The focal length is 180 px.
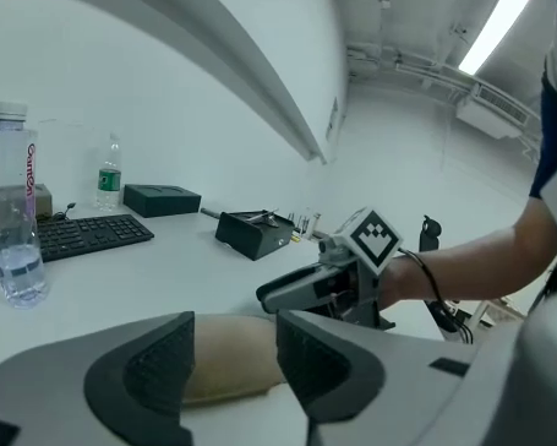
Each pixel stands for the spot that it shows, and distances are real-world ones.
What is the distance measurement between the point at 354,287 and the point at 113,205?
23.66 inches

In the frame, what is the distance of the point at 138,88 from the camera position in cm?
38.4

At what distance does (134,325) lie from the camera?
0.188ft

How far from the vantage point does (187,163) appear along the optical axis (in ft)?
2.287

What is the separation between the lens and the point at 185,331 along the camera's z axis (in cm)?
7.5

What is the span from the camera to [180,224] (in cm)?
49.2

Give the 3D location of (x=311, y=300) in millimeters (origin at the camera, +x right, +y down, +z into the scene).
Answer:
(42, 93, 215)

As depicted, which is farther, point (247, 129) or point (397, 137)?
point (397, 137)

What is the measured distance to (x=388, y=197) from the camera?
9.096 ft

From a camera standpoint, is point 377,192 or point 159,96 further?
point 377,192

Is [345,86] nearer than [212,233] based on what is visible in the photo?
No

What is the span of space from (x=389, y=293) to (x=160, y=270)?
1.186 ft

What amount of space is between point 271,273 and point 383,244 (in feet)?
0.864

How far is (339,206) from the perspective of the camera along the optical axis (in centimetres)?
302.3

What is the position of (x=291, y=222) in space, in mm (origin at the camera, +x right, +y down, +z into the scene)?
(47, -2, 650)

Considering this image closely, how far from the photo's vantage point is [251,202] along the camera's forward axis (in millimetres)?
1389

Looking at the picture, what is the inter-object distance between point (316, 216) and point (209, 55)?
2.276m
